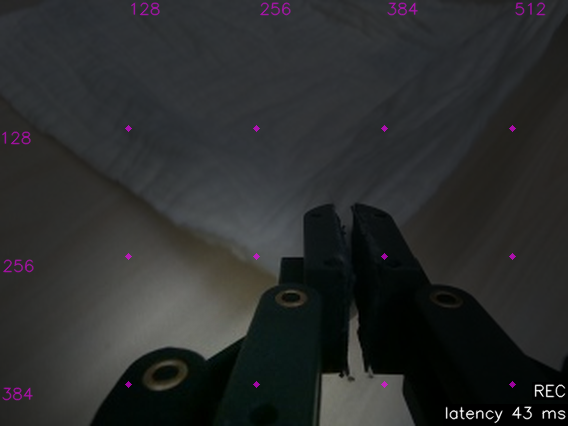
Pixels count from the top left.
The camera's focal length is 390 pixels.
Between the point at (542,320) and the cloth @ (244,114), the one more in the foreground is the point at (542,320).
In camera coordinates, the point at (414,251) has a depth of 18.8 cm.
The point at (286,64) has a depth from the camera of 24.7 cm.
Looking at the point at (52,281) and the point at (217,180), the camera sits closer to the point at (52,281).
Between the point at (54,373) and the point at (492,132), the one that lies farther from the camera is the point at (492,132).
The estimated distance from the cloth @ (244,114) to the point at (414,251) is 12.1 cm.
